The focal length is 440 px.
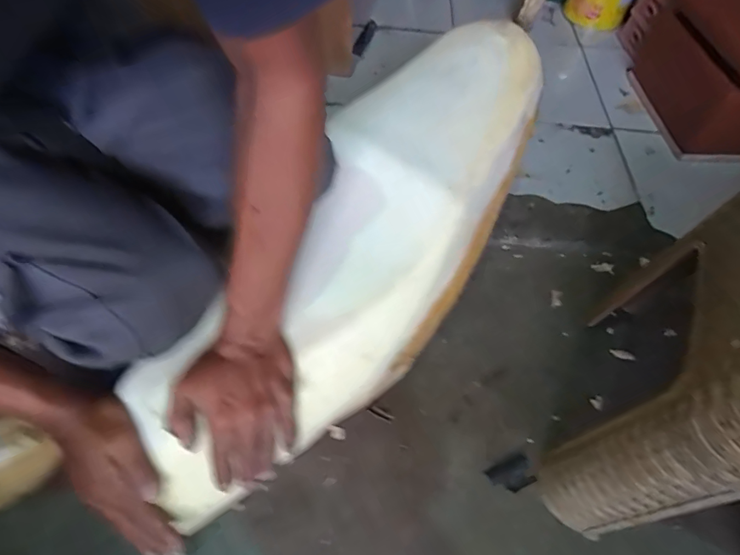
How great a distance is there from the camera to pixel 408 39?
3.190 feet

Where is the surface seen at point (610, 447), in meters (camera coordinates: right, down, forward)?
(0.219, 0.155, 0.396)

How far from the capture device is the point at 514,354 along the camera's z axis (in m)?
0.595

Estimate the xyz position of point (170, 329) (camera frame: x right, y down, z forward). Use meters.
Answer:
(-0.173, 0.045, 0.380)

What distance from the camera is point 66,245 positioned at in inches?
13.52

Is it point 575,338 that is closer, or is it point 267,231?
point 267,231

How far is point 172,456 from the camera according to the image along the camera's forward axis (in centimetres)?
40.4

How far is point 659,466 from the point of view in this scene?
1.145 feet

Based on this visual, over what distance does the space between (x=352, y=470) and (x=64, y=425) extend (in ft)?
0.940

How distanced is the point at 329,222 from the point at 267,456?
26.0cm

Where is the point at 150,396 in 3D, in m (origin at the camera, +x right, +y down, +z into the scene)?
(-0.204, 0.110, 0.407)

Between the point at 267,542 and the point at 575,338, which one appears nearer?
the point at 267,542

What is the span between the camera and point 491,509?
482 mm

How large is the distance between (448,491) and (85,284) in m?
0.416

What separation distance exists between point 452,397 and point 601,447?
0.182 m

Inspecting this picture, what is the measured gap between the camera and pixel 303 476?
1.601 feet

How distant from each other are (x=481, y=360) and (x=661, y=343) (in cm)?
25.9

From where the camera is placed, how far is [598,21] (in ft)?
3.353

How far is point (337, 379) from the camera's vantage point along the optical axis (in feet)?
1.542

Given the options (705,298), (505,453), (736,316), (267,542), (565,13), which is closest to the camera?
(736,316)

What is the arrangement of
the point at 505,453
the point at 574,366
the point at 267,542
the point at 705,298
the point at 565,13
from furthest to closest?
the point at 565,13 > the point at 574,366 > the point at 505,453 > the point at 267,542 > the point at 705,298

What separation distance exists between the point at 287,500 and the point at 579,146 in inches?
30.26

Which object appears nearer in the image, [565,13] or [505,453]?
[505,453]
